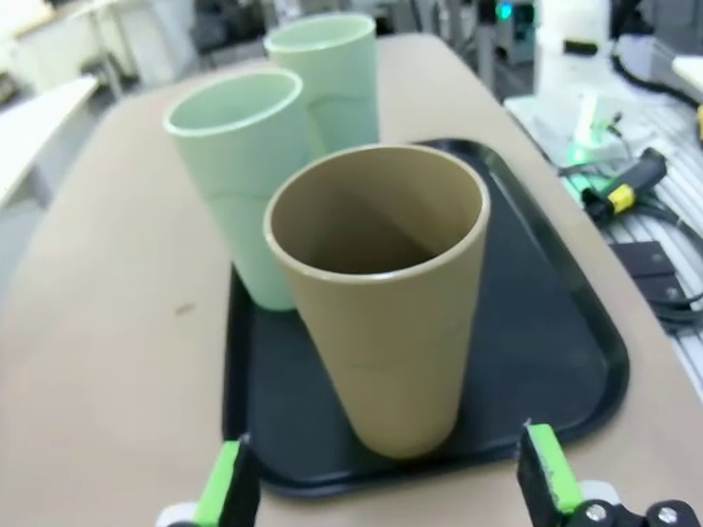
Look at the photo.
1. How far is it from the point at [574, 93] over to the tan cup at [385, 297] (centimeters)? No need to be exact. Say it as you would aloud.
Sixty-seven centimetres
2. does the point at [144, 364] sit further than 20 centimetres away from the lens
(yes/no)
Yes
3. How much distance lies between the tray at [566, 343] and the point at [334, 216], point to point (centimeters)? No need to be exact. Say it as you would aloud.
Nineteen centimetres
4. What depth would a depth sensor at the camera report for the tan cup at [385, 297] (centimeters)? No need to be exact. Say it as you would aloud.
Sixteen centimetres
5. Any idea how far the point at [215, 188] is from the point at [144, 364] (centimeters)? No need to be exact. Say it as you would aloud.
Sixteen centimetres
